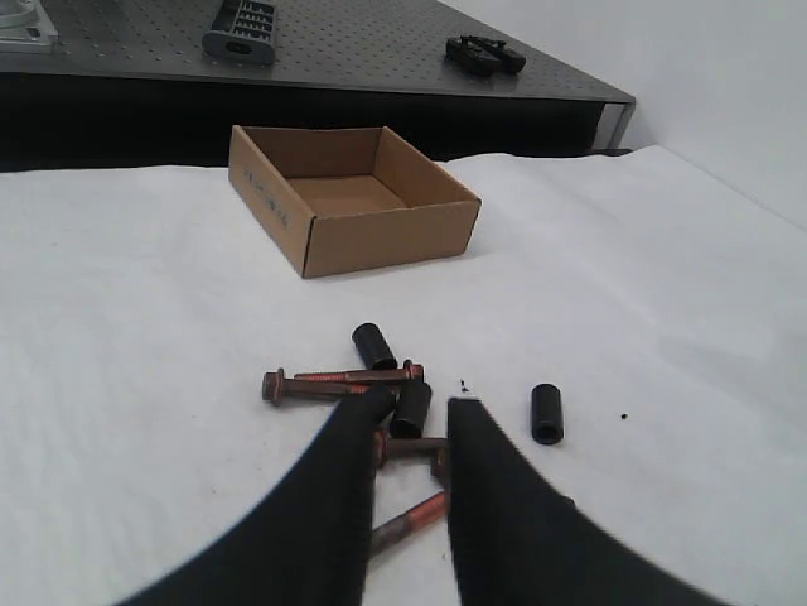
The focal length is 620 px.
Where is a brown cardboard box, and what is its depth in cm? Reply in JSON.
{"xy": [348, 201], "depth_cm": 54.2}
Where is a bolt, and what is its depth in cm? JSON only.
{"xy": [275, 388], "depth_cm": 32.4}
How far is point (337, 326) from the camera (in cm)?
39.7
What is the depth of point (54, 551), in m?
0.242
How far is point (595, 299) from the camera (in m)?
0.500
